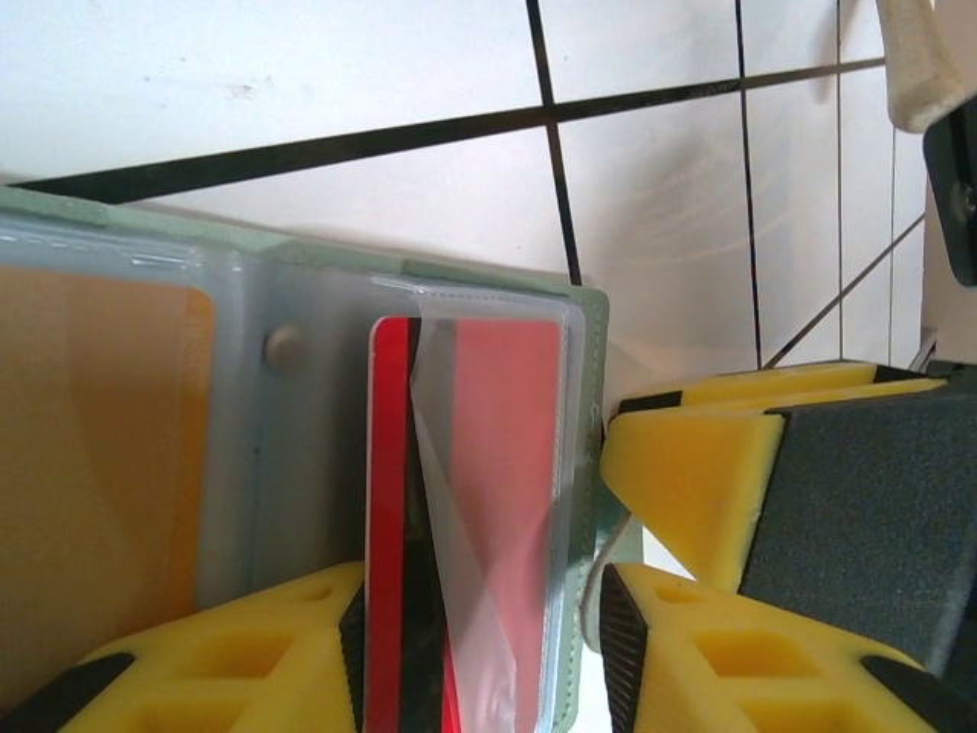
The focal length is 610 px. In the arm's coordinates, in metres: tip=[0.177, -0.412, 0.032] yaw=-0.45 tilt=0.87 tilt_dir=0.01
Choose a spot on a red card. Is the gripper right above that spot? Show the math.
Red card: pixel (510, 487)
Spot straight below the gripper: (470, 579)
Gap right in the image ≈ 0.014 m
Gap up in the image ≈ 0.011 m
Image right, in the arm's axes = (cos(yaw), sin(yaw)) = (cos(-0.45), sin(-0.45)) = (0.900, -0.435)
Image up, in the arm's axes = (-sin(yaw), cos(yaw)) = (0.435, 0.900)
Move = gap right × image right + gap up × image up = 0.014 × (0.900, -0.435) + 0.011 × (0.435, 0.900) = (0.017, 0.004) m
Goal = tip + move = (0.177, -0.412) + (0.017, 0.004) = (0.194, -0.408) m
Length of the move = √(0.017² + 0.004²) = 0.017 m
Lined up (within 0.02 m)? 0.017 < 0.02, so yes
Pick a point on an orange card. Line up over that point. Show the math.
Orange card: pixel (93, 460)
Spot straight below the gripper: (470, 579)
Gap right in the image ≈ -0.047 m
Gap up in the image ≈ 0.025 m
Image right, in the arm's axes = (cos(yaw), sin(yaw)) = (cos(-0.45), sin(-0.45)) = (0.900, -0.435)
Image up, in the arm's axes = (-sin(yaw), cos(yaw)) = (0.435, 0.900)
Move = gap right × image right + gap up × image up = -0.047 × (0.900, -0.435) + 0.025 × (0.435, 0.900) = (-0.031, 0.043) m
Goal = tip + move = (0.177, -0.412) + (-0.031, 0.043) = (0.146, -0.369) m
Length of the move = √((-0.031)² + 0.043²) = 0.053 m
Lined up to begin with (within 0.02 m)? 0.053 ≥ 0.02, so no
